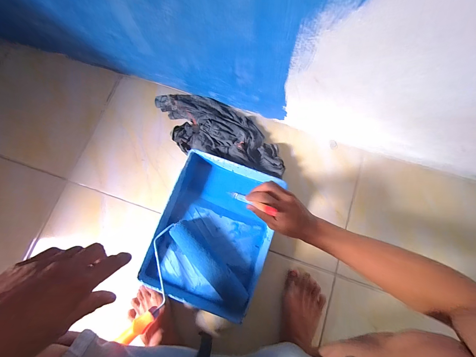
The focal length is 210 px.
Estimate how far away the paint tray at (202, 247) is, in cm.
53.4
